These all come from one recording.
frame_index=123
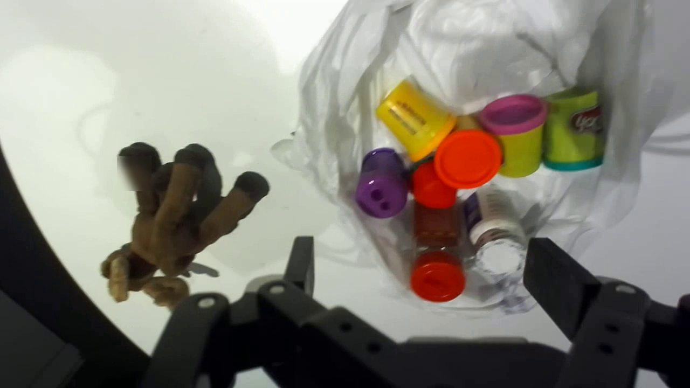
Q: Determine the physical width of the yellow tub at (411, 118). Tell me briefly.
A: Somewhere near 5.8 centimeters.
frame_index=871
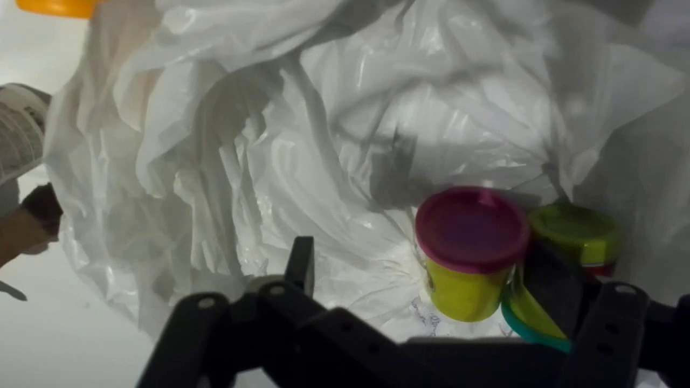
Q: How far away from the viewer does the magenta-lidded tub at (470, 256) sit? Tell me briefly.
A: About 17.5 centimeters from the camera.
